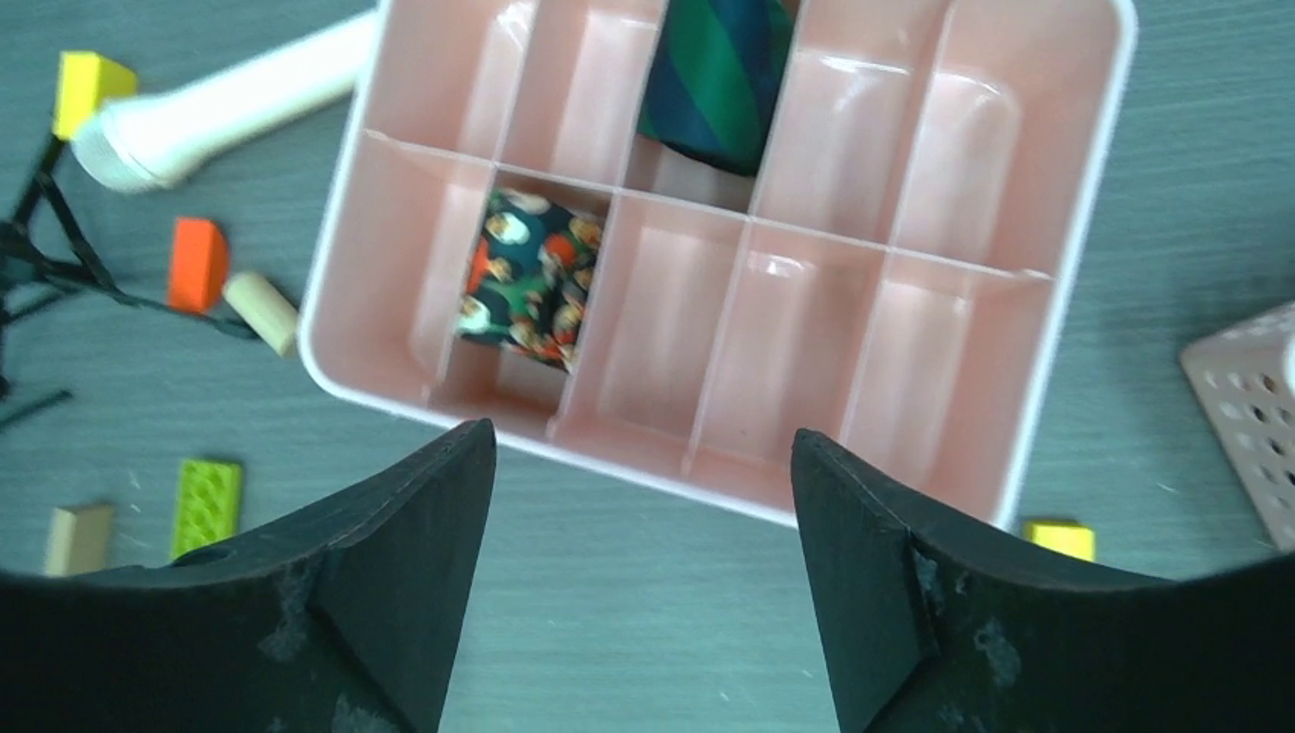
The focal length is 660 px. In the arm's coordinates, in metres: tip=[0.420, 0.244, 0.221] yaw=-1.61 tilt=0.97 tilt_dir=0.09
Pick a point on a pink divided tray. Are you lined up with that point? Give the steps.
Pink divided tray: pixel (829, 297)
Where the gripper would land if lowered straight down: (716, 429)
Error right in the picture ~ 0.059 m
Error up in the picture ~ 0.066 m
Picture right, in the arm's axes = (cos(yaw), sin(yaw)) = (cos(-1.61), sin(-1.61)) = (-0.039, -0.999)
Picture up, in the arm's axes = (-sin(yaw), cos(yaw)) = (0.999, -0.039)
Move = error right * picture right + error up * picture up = 0.059 * (-0.039, -0.999) + 0.066 * (0.999, -0.039) = (0.064, -0.062) m
New position = tip + move = (0.420, 0.244) + (0.064, -0.062) = (0.484, 0.182) m
Distance to move = sqrt(0.064**2 + (-0.062)**2) = 0.089 m
Lined up (within 0.02 m)? 0.089 >= 0.02, so no
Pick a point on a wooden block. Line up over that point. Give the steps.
Wooden block: pixel (83, 523)
Where the gripper would land if lowered straight down: (716, 429)
Error right in the picture ~ -0.372 m
Error up in the picture ~ -0.057 m
Picture right, in the arm's axes = (cos(yaw), sin(yaw)) = (cos(-1.61), sin(-1.61)) = (-0.039, -0.999)
Picture up, in the arm's axes = (-sin(yaw), cos(yaw)) = (0.999, -0.039)
Move = error right * picture right + error up * picture up = -0.372 * (-0.039, -0.999) + (-0.057) * (0.999, -0.039) = (-0.042, 0.374) m
New position = tip + move = (0.420, 0.244) + (-0.042, 0.374) = (0.378, 0.618) m
Distance to move = sqrt((-0.042)**2 + 0.374**2) = 0.376 m
Already lined up (within 0.02 m)? 0.376 >= 0.02, so no
